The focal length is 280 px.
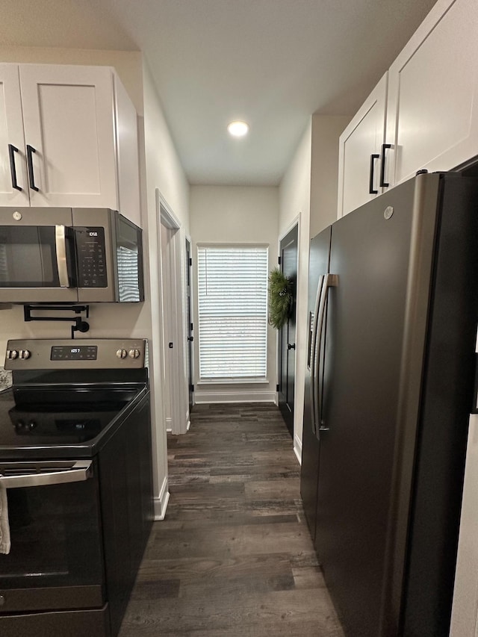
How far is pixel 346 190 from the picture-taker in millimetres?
1688

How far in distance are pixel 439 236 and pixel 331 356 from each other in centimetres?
69

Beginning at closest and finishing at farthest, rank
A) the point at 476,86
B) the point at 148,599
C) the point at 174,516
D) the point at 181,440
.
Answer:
the point at 476,86 < the point at 148,599 < the point at 174,516 < the point at 181,440

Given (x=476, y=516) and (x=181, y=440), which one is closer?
(x=476, y=516)

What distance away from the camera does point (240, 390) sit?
12.6 feet

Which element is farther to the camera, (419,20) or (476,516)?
(419,20)

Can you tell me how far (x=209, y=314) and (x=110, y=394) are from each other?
218cm

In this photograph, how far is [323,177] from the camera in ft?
7.14

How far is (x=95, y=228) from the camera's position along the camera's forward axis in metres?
1.32

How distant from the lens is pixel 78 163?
137 cm

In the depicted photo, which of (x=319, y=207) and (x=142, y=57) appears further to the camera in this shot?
(x=319, y=207)

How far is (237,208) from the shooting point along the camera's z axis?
3535mm

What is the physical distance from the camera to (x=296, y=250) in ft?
8.71

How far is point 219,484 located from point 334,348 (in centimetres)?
163

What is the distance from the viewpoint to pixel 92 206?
138 cm

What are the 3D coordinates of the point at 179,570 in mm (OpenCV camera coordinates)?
(-330, 1402, 1566)

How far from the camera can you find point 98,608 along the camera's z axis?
3.75 feet

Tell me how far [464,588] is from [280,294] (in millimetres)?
2354

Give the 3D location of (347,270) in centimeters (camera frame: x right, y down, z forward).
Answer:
(46, -20, 119)

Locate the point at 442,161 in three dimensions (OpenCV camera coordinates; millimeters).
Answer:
(661, -509, 916)

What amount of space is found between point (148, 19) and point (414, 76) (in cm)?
126

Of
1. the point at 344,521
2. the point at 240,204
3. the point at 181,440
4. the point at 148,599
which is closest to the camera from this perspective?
the point at 344,521

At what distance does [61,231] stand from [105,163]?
0.39 m
